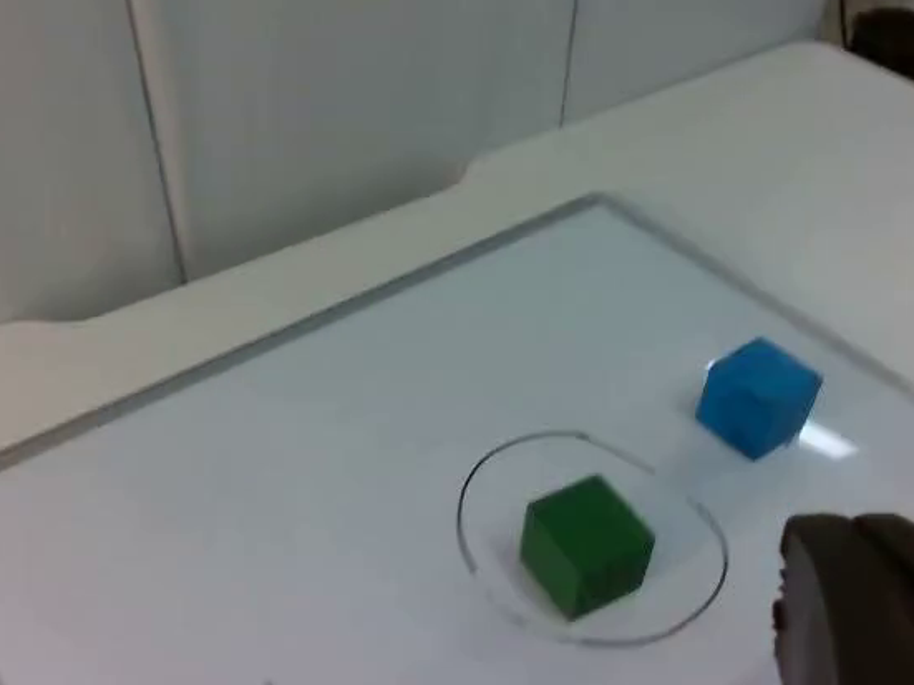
Input: hey which is further back, the circle or the green cube at pixel column 584, row 543
Output: the circle
